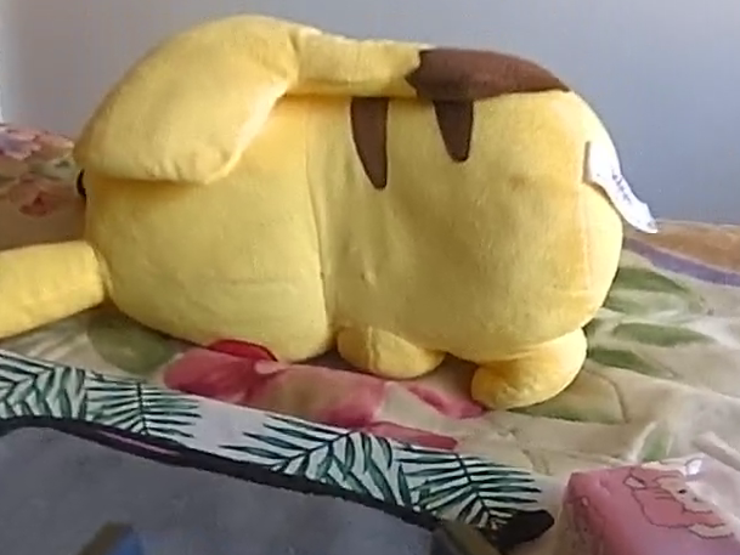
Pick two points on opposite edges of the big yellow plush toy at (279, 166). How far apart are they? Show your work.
Real size ≈ 21.8 cm
Opposite edges: (258, 345), (296, 24)
Apparent size = √((296 − 258)² + (345 − 24)²) = 323 px
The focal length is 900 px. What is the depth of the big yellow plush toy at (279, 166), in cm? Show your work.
Depth = focal length × real size ÷ apparent size = 900 × 21.8 ÷ 323 = 60.7 cm
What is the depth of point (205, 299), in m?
0.60
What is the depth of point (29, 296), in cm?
60.6
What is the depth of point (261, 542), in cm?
41.7
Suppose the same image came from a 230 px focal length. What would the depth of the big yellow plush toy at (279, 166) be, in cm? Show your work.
Depth = focal length × real size ÷ apparent size = 230 × 21.8 ÷ 323 = 15.5 cm
